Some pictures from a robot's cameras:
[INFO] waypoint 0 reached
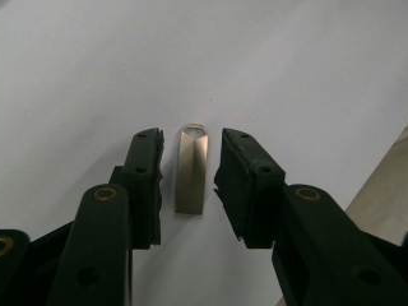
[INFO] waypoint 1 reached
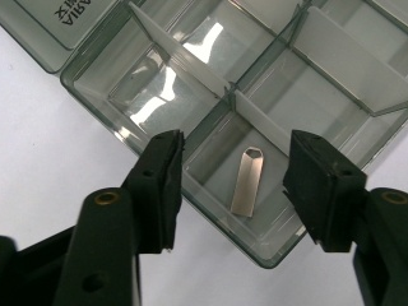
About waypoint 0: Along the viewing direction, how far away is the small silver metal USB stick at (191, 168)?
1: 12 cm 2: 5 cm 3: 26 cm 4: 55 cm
1
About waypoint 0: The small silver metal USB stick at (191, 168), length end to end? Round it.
4 cm
